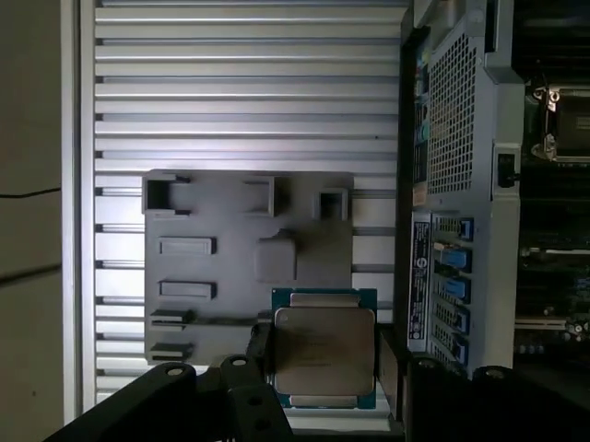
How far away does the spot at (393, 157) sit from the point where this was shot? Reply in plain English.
Around 380 mm.

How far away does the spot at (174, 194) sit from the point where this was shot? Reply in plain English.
Around 382 mm.

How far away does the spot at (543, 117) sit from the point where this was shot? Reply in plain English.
Around 354 mm.

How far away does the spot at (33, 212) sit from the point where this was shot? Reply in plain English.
Around 1221 mm.

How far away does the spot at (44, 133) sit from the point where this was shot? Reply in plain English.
Around 1212 mm.

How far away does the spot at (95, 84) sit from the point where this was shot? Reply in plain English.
Around 387 mm.

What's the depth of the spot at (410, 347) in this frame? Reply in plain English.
About 366 mm.

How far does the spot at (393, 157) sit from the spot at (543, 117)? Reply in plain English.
Around 148 mm.

